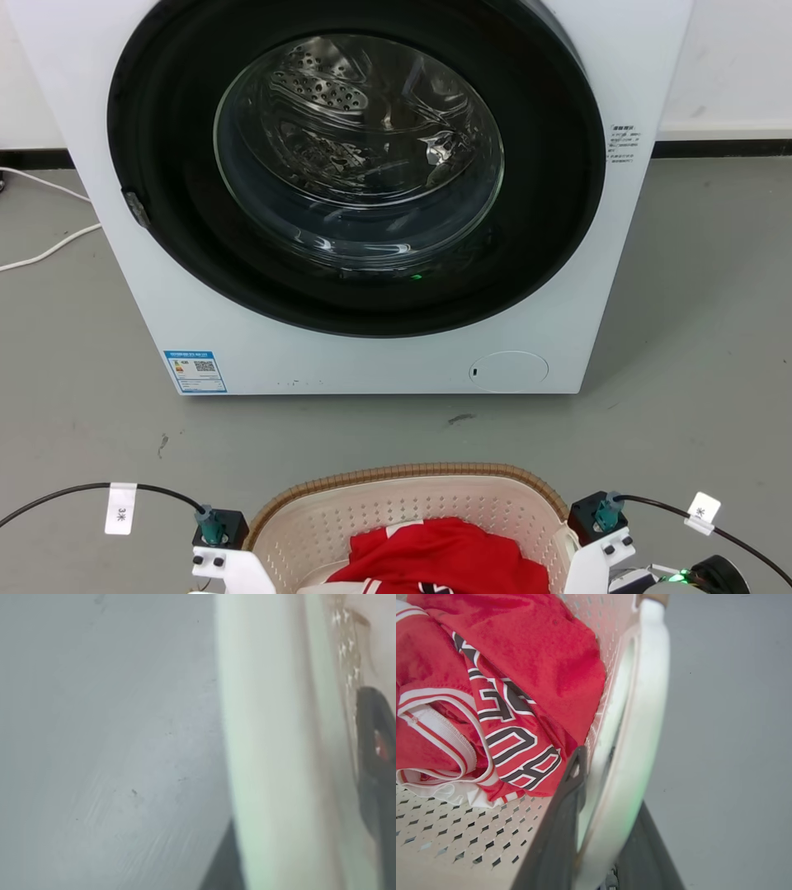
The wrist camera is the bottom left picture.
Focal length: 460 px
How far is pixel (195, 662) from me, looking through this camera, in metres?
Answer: about 0.397 m
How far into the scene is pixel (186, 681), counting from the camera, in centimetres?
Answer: about 40.2 cm
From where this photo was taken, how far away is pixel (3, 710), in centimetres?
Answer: about 45.4 cm
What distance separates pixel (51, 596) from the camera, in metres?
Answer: about 0.430 m
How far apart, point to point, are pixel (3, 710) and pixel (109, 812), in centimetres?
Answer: about 12.5 cm
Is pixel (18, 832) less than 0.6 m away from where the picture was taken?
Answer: yes
